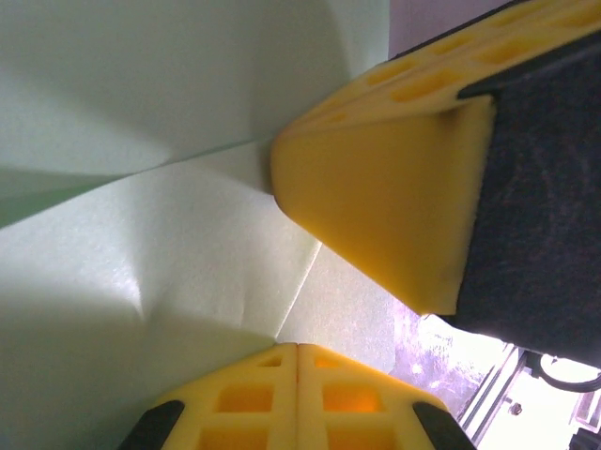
**Compute the depth of the spot at column 392, row 286 in camera coordinates. Report lengths in centimeters. Round it.**
6 cm

**What's the additional depth of the spot at column 223, row 376 compared with the spot at column 68, row 83 (centimeters)? Round it.**
2 cm

**If I'm looking through this camera, how far away is the spot at column 366, row 239 (centimeters)? Round it.**
6 cm

**Estimate the camera's range to the spot at column 332, row 108. Report lengths in centimeters. Round it.**
7 cm

**Please determine how far apart the spot at column 235, row 266 and the spot at column 332, row 108 are. Report lengths in centimeters. Round it.**
4 cm

**Depth estimate for the spot at column 235, row 266, please. Report lengths in centimeters. Round it.**
8 cm

**is the spot at column 256, row 217 further away than 3 cm from cam
Reply YES or NO.**
YES

**I'd like to know the distance between the spot at column 223, row 376 and the spot at column 392, row 286. Report lengths in centimeters. Round it.**
4 cm

